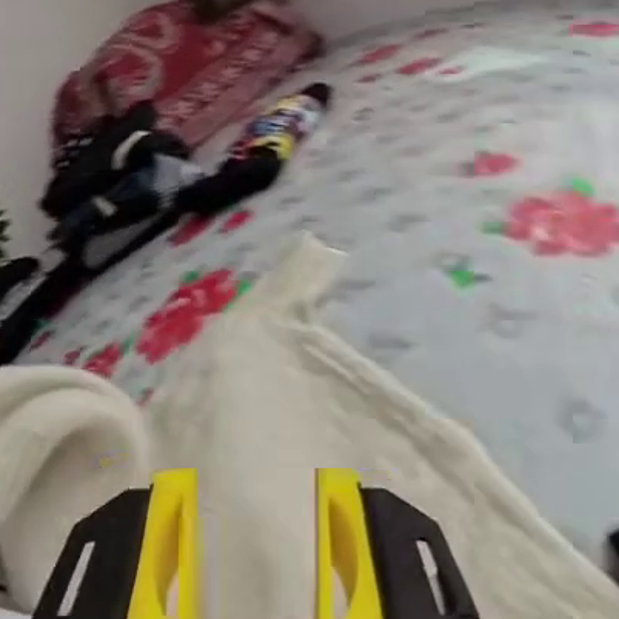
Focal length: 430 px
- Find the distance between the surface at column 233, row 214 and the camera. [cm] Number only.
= 98.0
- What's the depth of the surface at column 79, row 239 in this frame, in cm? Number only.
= 116.9
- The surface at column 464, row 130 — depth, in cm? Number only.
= 79.4
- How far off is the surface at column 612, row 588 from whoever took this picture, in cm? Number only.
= 20.8
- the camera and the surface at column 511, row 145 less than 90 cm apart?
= Yes.
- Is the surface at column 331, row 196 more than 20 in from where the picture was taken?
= Yes.
